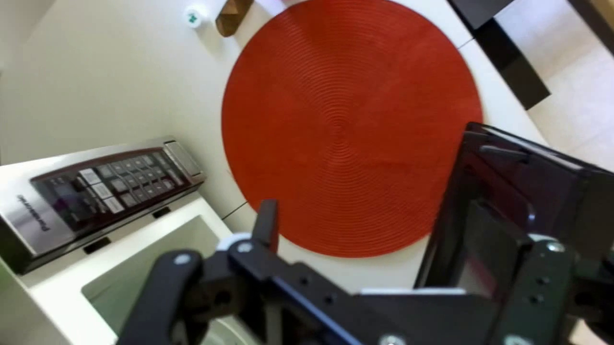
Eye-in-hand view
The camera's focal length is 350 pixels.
What's the extra depth of the surface at column 63, row 230 beyond the surface at column 540, row 332?
A. 254 millimeters B. 357 millimeters
A. 254 millimeters
Distance of the surface at column 184, row 67 from the lens?
A. 551 millimeters B. 927 millimeters
A. 551 millimeters
Pick the nearer of the surface at column 28, row 256 and the surface at column 401, row 61.
A. the surface at column 401, row 61 B. the surface at column 28, row 256
B. the surface at column 28, row 256
How far back from the lens is the surface at column 130, row 179?
A. 419 millimeters B. 213 millimeters
A. 419 millimeters
How far away from the viewer does the surface at column 598, row 101 sit?
A. 3375 millimeters B. 1553 millimeters C. 1054 millimeters D. 2290 millimeters
C. 1054 millimeters
